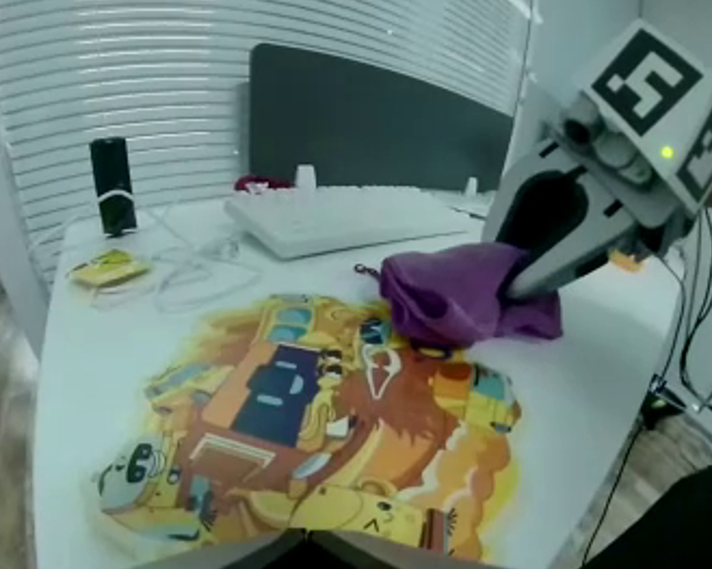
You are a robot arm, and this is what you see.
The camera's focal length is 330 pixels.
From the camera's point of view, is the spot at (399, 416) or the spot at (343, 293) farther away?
spot at (343, 293)
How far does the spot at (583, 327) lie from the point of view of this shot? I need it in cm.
30.8
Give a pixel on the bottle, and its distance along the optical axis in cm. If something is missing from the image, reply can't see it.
can't see it
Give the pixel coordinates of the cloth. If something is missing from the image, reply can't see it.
(462, 290)
